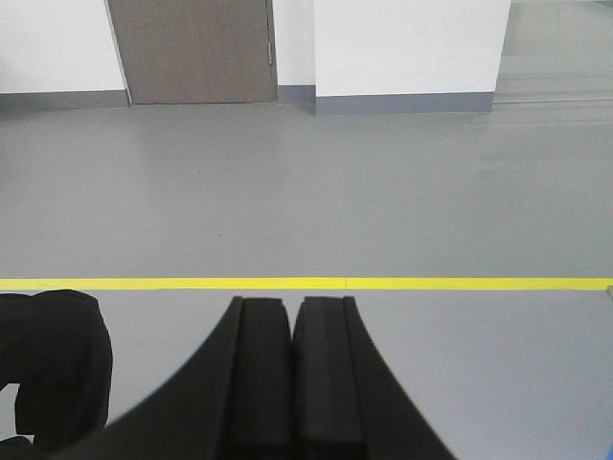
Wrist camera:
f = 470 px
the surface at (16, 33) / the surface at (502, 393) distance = 2.99 m
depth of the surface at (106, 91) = 2.86 m
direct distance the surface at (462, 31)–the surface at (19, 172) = 2.21 m
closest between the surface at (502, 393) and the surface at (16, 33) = the surface at (502, 393)
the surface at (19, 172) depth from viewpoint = 2.20 m
